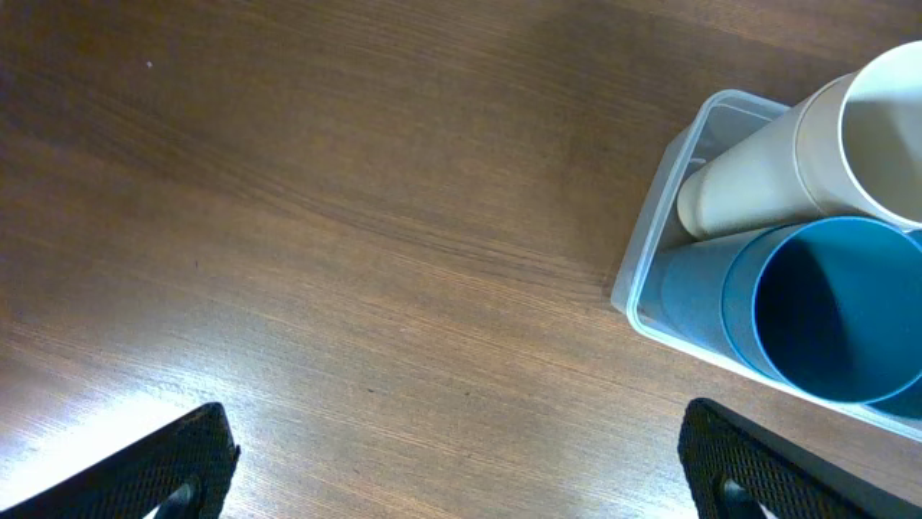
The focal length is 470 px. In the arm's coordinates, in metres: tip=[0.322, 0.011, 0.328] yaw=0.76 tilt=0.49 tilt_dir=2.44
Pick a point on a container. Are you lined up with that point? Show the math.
Container: pixel (735, 113)
Where the gripper would land: (481, 308)
Gap right in the picture ≈ 0.182 m
Gap up in the picture ≈ 0.147 m
Picture right, in the arm's axes = (cos(yaw), sin(yaw)) = (cos(0.76), sin(0.76)) = (0.725, 0.689)
Picture up, in the arm's axes = (-sin(yaw), cos(yaw)) = (-0.689, 0.725)
Move = gap right × picture right + gap up × picture up = 0.182 × (0.725, 0.689) + 0.147 × (-0.689, 0.725) = (0.031, 0.232) m
Goal = tip + move = (0.322, 0.011) + (0.031, 0.232) = (0.353, 0.243) m
Distance to move = √(0.031² + 0.232²) = 0.234 m
Lined up (within 0.02 m)? 0.234 ≥ 0.02, so no
